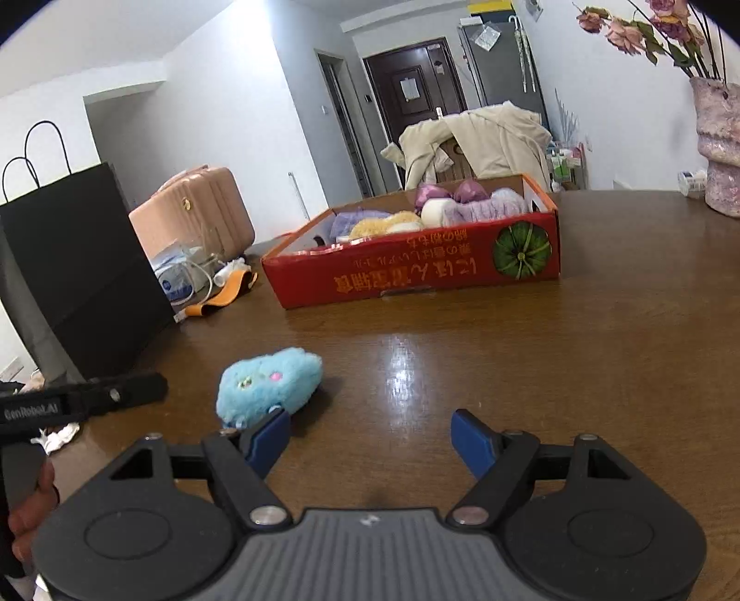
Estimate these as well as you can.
The depth of the black paper bag at [79, 268] is 35.3cm.
The depth of the surface at [344, 74] is 324.6cm.
The depth of the surface at [377, 46] is 336.0cm.
The depth of the surface at [184, 471] is 8.0cm.
The depth of the surface at [357, 575] is 4.3cm.
The depth of the surface at [254, 333] is 39.0cm.
Of the surface at [205, 215] and the surface at [311, 151], the camera is farther from the surface at [311, 151].
The black paper bag at [79, 268] and the surface at [311, 151] sit about 264.4cm from each other.
